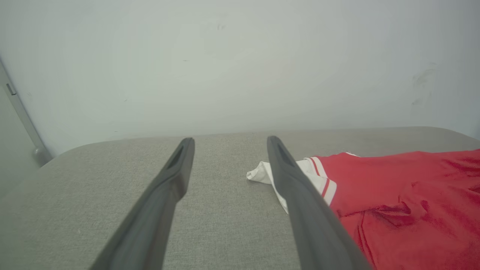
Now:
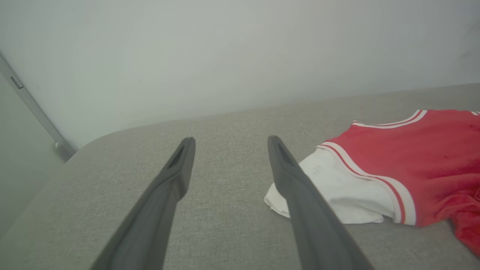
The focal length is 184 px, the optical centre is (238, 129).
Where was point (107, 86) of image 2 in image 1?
[95, 101]
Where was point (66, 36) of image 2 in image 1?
[65, 54]
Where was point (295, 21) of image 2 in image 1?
[265, 64]
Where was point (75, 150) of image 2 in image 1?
[52, 157]
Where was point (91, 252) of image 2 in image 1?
[50, 239]
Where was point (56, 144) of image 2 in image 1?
[36, 151]
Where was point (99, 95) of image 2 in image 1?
[86, 109]
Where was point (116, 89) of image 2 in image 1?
[102, 104]
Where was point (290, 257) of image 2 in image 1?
[213, 251]
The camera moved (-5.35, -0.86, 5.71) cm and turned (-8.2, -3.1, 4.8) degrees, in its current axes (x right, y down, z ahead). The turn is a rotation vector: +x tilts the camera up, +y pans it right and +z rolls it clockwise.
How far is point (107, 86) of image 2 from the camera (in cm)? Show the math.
In image 1: (95, 101)
Lens distortion: small
Corrected for the turn = (95, 101) rotated by (8.2, 3.1, -4.8) degrees = (104, 87)
Disparity in x = 104 - 107 = -3 px, too small to triangulate
Depth: about 52.3 cm
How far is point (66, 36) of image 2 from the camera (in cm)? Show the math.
In image 1: (65, 54)
Lens distortion: too large to triangulate
Depth: about 44.0 cm
